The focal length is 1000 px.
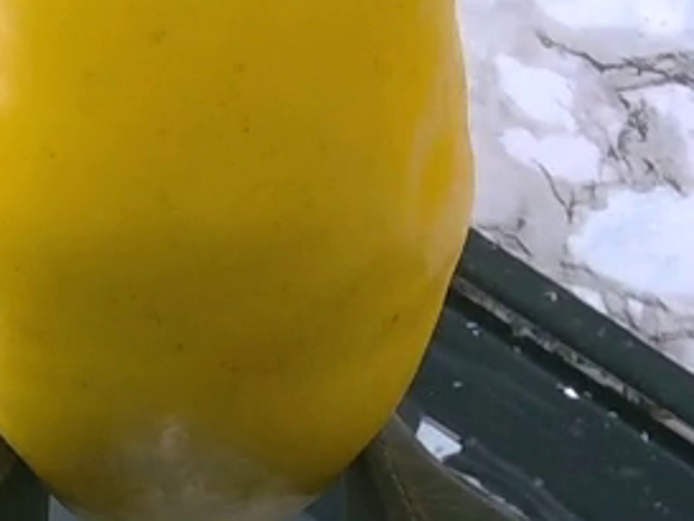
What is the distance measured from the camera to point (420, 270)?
0.091m

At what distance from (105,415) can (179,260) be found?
0.073 feet

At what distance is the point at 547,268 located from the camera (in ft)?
0.985

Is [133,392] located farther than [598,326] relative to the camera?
No

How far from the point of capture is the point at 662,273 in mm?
288

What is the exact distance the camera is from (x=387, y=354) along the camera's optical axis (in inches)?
3.82

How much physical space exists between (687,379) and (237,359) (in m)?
0.245

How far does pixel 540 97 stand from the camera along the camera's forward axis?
0.273 metres

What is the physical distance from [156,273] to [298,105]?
0.017 metres

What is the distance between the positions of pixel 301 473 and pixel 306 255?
1.31 inches

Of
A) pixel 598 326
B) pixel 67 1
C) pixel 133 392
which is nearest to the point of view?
pixel 67 1

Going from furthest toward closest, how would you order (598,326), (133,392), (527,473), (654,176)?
(527,473), (598,326), (654,176), (133,392)

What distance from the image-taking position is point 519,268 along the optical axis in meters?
0.305

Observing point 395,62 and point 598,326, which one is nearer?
point 395,62

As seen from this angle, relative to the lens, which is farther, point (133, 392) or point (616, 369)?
point (616, 369)

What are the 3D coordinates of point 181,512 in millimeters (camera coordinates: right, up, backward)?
(-18, -27, -107)

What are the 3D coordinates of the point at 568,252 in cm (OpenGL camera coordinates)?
(6.3, 0.2, -29.5)

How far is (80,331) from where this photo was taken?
0.081 m

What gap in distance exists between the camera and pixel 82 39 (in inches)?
2.57

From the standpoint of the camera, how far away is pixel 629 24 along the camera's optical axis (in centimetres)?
25.5

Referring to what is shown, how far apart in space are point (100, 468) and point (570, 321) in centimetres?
22.8

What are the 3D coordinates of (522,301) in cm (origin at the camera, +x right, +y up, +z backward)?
(5.3, -1.3, -31.1)
